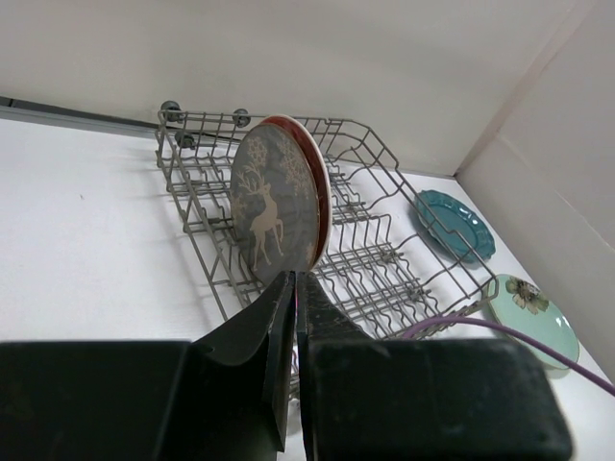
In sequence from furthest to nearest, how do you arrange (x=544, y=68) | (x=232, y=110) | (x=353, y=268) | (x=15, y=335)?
(x=544, y=68), (x=232, y=110), (x=353, y=268), (x=15, y=335)

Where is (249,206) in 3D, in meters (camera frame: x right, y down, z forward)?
(-0.082, -0.041, 0.510)

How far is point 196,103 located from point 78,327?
431 mm

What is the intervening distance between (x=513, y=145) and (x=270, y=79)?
62.8cm

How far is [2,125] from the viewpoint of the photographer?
53.5 centimetres

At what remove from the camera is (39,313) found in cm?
39.0

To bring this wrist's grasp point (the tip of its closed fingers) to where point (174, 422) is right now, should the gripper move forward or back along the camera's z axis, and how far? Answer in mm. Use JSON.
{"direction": "back", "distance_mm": 113}

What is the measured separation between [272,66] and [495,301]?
59.6 centimetres

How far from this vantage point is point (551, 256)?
2.759ft

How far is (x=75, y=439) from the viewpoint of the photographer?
0.094 feet

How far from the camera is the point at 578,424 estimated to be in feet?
1.943

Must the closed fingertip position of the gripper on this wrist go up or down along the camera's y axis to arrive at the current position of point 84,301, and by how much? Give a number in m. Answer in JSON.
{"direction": "down", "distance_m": 0.057}

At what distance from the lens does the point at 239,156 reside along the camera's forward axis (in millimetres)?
515

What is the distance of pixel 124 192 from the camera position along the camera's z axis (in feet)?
1.779

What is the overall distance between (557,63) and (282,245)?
31.35 inches

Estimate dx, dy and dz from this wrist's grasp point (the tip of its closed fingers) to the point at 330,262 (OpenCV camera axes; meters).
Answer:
(0.038, 0.027, 0.460)

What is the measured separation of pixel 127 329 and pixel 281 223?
0.211 metres

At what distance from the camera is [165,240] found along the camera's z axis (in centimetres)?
51.5

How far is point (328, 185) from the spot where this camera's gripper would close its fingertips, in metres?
0.268

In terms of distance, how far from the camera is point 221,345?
0.076 m

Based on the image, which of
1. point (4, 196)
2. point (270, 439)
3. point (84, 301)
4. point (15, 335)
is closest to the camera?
point (270, 439)

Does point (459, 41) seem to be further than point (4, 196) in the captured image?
Yes

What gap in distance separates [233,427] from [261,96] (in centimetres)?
70.5

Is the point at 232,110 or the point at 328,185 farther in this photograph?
the point at 232,110

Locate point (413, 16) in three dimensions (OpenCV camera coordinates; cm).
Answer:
(18.8, -40.0, 67.9)

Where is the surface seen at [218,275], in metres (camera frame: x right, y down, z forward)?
(-0.125, 0.053, 0.513)

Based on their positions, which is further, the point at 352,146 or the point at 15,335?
the point at 352,146
